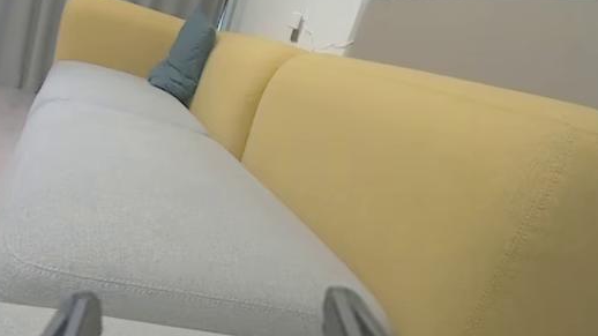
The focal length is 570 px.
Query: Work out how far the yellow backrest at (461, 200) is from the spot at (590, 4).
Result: Around 56.9 cm, point to point.
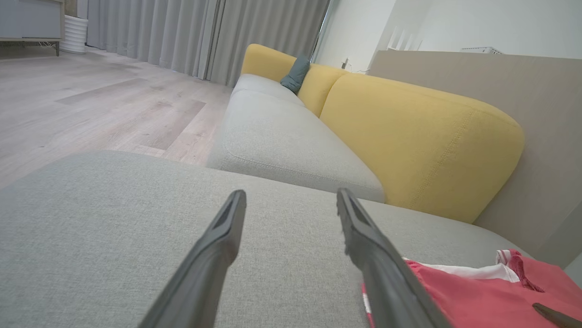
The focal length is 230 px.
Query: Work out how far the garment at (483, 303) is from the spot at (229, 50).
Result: Around 374.3 cm, point to point.
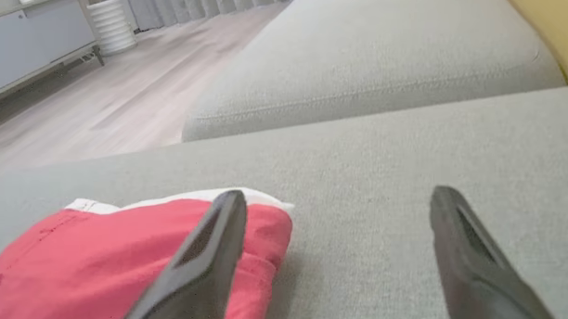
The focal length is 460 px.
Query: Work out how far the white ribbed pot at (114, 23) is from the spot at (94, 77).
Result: Around 65.8 cm, point to point.
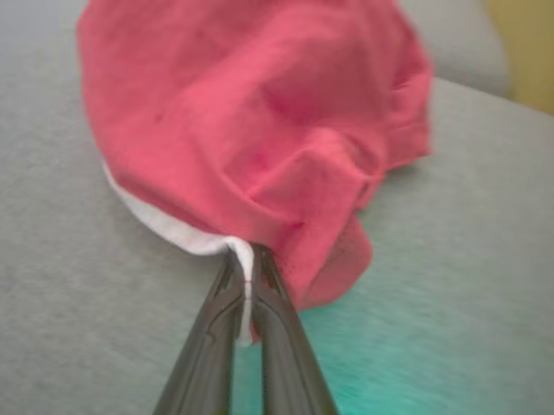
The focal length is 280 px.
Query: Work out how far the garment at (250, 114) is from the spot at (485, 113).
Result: Around 22.1 cm, point to point.
